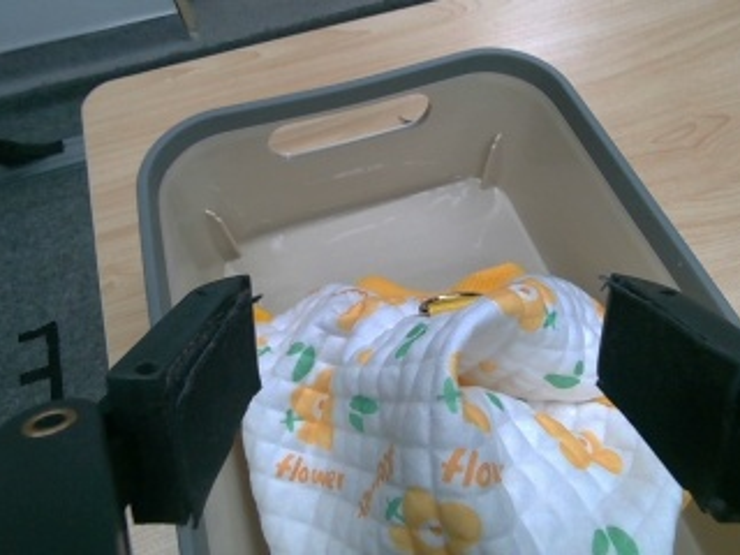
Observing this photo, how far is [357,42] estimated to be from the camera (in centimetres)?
37.8

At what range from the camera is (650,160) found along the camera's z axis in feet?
1.04

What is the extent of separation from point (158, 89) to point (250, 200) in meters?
0.16

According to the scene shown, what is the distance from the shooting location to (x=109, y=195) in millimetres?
315

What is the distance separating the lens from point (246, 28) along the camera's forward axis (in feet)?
4.21

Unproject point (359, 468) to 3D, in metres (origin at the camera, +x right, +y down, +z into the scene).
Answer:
(-0.003, 0.062, 0.162)

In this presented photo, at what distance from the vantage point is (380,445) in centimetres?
15.2

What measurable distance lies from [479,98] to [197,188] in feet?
0.48

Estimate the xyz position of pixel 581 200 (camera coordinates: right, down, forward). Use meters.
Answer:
(0.099, -0.036, 0.233)

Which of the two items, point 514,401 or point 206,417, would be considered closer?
point 206,417

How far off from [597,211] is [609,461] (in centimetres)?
11.3

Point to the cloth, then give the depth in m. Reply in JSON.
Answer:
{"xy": [442, 440], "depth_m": 0.125}

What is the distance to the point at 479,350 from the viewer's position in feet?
0.53

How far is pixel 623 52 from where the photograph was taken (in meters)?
0.37

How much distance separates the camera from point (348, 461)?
6.67 inches

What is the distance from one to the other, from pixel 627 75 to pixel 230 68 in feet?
0.95

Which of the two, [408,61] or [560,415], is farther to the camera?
[408,61]

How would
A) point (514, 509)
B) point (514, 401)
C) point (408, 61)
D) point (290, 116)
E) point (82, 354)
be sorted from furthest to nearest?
point (82, 354), point (408, 61), point (290, 116), point (514, 401), point (514, 509)
